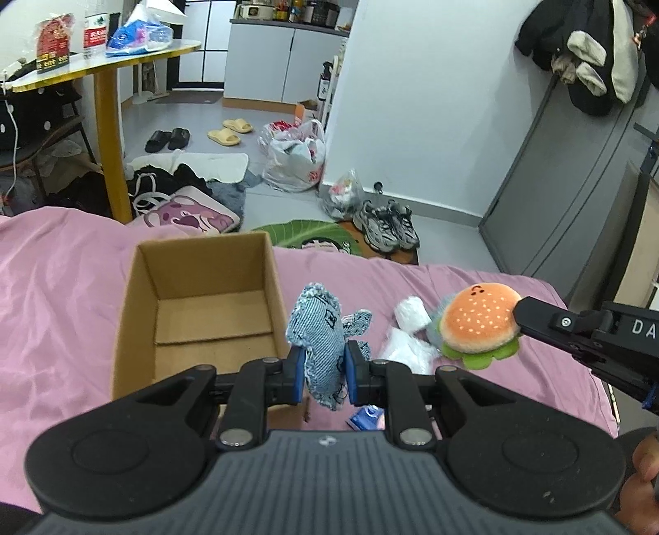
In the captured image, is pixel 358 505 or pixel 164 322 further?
pixel 164 322

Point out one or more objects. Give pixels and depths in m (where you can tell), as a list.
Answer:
- pink bed (62, 288): 0.286 m
- grey wardrobe (577, 185): 0.803 m
- crumpled clear plastic wrap (408, 350)
- yellow-legged table (107, 136): 0.609 m
- blue denim plush toy (321, 338): 0.136 m

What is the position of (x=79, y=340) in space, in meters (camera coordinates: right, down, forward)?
(-0.276, 0.073, 0.255)

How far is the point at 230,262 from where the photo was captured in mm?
313

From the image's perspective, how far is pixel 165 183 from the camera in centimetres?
98.4

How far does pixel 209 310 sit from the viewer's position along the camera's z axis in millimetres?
321

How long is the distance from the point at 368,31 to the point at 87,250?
43.10 inches

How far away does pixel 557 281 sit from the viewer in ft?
2.985

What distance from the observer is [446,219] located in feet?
4.577

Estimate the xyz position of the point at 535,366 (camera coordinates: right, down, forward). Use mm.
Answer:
(286, 125, 333)

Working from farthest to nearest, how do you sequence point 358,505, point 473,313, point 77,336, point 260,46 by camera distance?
1. point 260,46
2. point 77,336
3. point 473,313
4. point 358,505

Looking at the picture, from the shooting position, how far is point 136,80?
5.798 feet

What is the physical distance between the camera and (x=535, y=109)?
37.62 inches

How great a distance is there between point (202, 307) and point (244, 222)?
0.819 metres

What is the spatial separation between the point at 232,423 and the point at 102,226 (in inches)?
17.56

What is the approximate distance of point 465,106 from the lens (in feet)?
3.305

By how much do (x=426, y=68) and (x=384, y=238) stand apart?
2.257 ft

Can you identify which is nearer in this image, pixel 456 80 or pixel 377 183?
pixel 456 80
